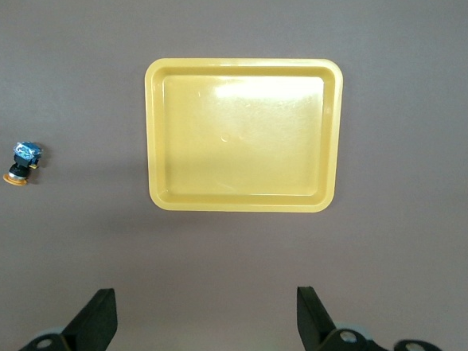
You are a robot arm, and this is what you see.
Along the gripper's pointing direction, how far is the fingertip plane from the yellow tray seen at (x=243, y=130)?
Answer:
405 millimeters
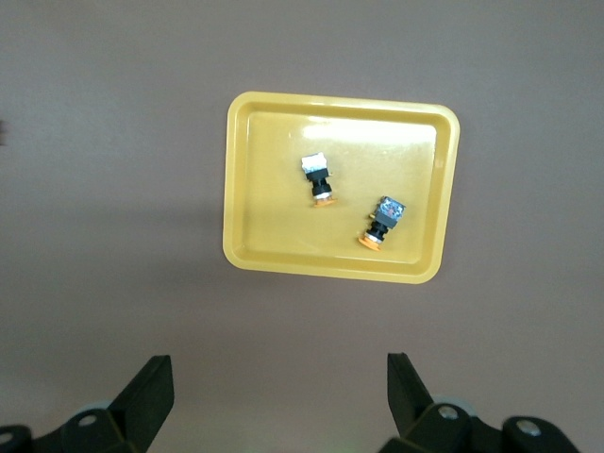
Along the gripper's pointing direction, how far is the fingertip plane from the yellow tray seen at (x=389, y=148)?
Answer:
399 millimeters
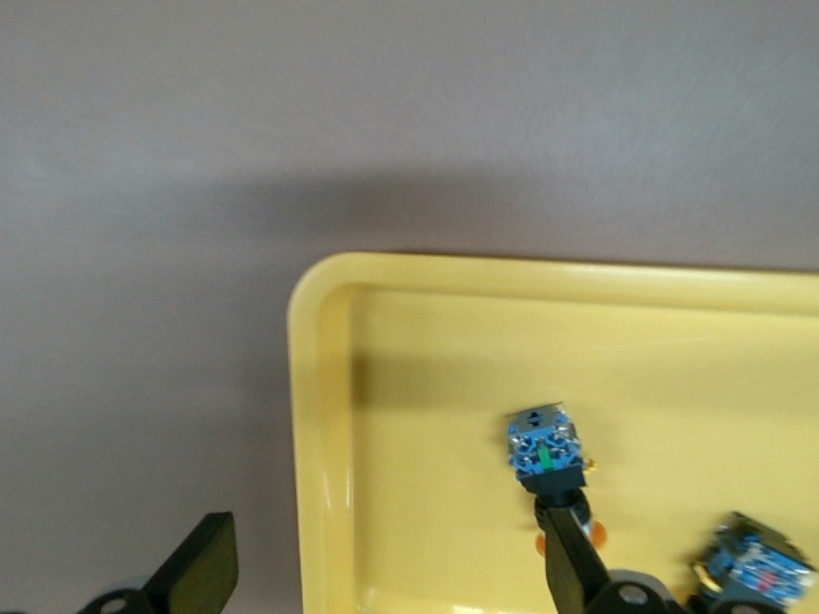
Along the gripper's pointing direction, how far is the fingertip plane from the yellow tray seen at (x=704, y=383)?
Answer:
103 millimeters
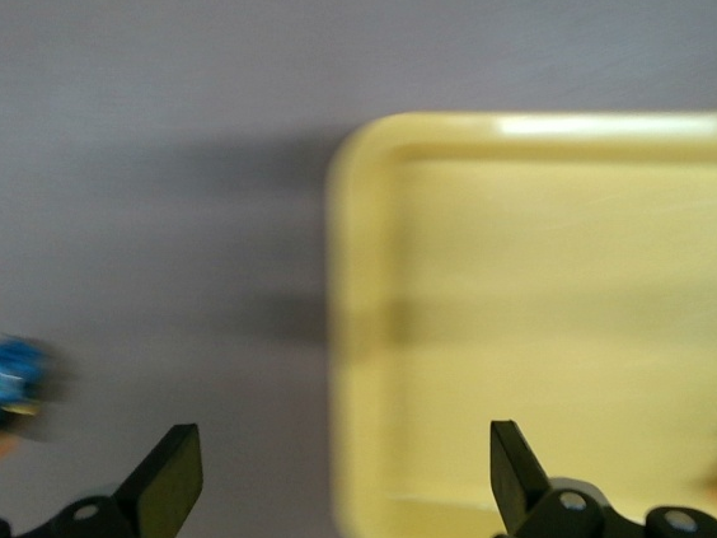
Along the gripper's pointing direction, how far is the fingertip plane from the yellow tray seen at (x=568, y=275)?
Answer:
102 millimeters
